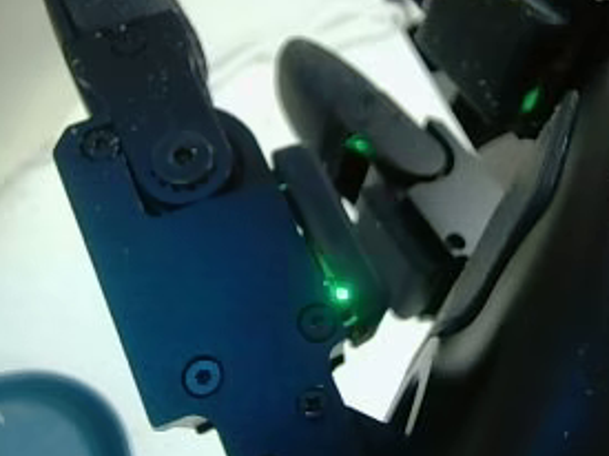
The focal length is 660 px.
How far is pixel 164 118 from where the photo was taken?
0.081m

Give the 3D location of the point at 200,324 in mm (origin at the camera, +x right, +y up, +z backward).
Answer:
(-11, -10, -74)

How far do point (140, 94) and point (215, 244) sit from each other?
0.021m

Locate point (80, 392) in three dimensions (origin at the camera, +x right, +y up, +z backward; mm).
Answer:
(-78, -58, -251)

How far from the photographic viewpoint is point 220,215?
0.078 metres

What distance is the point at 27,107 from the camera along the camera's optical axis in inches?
8.15

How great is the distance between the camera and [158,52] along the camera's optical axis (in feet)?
0.275

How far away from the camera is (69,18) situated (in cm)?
8.6

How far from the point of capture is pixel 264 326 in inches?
2.90

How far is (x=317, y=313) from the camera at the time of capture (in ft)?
0.243

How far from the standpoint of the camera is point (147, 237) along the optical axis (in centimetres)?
7.7

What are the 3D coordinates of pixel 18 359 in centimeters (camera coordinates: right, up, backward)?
(-10.0, -4.6, -25.5)

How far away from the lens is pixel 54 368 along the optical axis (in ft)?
0.860
